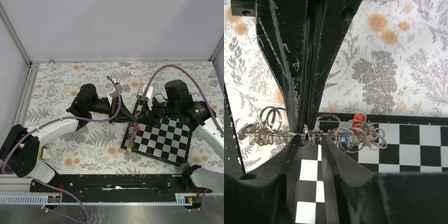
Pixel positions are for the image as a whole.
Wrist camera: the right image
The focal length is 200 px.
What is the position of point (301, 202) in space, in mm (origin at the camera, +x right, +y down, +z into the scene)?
(-61, 158, 345)

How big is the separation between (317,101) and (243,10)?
0.083 m

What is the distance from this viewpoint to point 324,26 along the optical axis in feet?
0.342

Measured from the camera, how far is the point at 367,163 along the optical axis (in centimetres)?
36.1

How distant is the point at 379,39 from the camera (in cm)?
42.0

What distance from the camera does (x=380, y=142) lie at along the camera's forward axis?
0.367m

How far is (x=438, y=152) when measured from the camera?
37.1 cm

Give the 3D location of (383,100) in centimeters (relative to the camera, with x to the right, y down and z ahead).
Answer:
(8.9, -2.2, 40.1)

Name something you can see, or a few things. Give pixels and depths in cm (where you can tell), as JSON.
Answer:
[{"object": "chessboard", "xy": [420, 149], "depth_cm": 37.0}, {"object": "keyring", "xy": [273, 134]}]

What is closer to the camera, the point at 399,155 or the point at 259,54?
the point at 399,155

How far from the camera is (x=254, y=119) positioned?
0.381 m

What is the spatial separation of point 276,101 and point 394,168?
24.9 cm

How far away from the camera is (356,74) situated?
406 millimetres

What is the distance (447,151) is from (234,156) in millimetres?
389

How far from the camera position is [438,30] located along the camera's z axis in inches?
16.87

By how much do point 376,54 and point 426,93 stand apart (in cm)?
12.1

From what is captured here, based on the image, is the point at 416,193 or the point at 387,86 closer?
the point at 416,193

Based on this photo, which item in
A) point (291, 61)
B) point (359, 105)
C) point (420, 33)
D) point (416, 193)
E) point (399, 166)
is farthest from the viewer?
point (420, 33)
